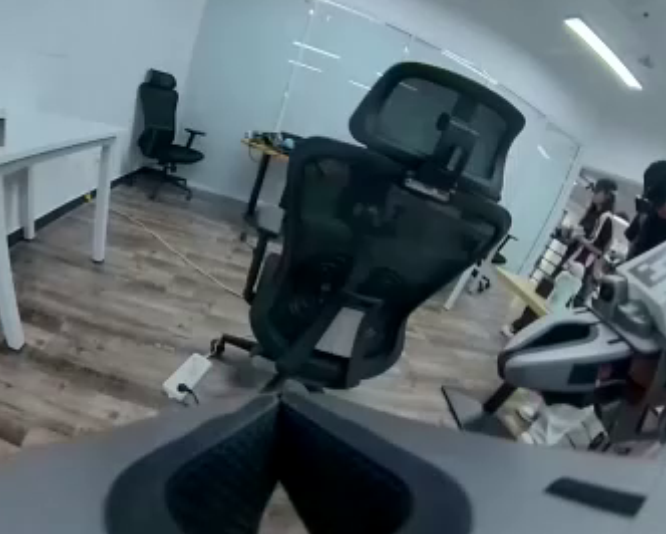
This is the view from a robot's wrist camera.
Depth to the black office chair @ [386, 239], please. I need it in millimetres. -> 672
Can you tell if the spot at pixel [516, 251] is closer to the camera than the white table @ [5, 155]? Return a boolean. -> False
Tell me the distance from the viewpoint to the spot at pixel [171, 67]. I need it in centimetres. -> 203.1
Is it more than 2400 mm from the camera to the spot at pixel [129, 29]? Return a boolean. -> False
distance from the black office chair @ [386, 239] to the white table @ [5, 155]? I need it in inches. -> 37.0
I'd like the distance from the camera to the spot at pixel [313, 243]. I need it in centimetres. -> 67.9
